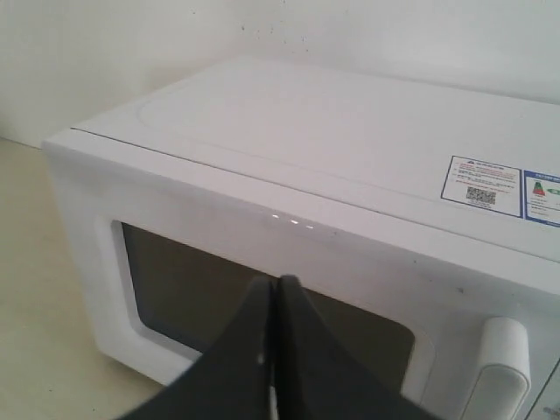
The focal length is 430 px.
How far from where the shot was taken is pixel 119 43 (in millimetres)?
680

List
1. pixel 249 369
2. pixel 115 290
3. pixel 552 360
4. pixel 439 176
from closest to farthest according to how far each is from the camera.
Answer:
pixel 249 369, pixel 552 360, pixel 439 176, pixel 115 290

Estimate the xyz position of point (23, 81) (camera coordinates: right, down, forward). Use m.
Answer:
(-0.495, -0.213, 0.845)

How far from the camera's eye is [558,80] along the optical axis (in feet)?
1.40

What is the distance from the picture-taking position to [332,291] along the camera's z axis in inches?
10.12

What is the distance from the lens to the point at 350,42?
507 mm

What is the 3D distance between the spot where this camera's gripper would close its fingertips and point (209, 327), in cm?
25.0

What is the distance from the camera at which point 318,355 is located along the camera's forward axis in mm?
78

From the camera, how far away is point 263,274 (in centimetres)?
28.4

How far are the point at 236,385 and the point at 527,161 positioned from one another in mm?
319

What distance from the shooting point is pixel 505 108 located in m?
0.42

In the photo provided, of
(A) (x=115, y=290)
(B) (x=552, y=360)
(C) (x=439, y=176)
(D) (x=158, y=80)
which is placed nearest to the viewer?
(B) (x=552, y=360)

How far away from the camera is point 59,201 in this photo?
1.159ft

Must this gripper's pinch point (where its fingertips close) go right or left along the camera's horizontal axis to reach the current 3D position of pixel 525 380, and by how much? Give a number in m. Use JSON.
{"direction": "right", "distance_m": 0.110}

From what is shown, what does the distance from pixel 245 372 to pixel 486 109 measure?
416 mm

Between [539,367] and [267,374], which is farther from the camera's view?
[539,367]

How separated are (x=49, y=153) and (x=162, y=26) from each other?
36.3 cm

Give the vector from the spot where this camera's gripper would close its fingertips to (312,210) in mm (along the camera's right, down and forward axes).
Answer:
(21, -21, 137)

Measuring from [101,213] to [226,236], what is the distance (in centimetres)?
11.6

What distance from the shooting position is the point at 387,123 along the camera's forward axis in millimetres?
382

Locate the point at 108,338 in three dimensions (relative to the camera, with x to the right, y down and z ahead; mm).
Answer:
(-166, 143, 425)

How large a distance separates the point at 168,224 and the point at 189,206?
0.03 m

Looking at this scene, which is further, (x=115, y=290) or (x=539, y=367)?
(x=115, y=290)

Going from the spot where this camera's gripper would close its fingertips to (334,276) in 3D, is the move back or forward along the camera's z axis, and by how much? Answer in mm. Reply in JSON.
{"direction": "forward", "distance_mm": 131}

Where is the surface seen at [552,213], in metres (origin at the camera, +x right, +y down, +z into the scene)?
(0.163, 0.013, 0.258)

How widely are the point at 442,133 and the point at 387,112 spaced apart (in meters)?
0.06

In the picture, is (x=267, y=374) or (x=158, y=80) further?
(x=158, y=80)
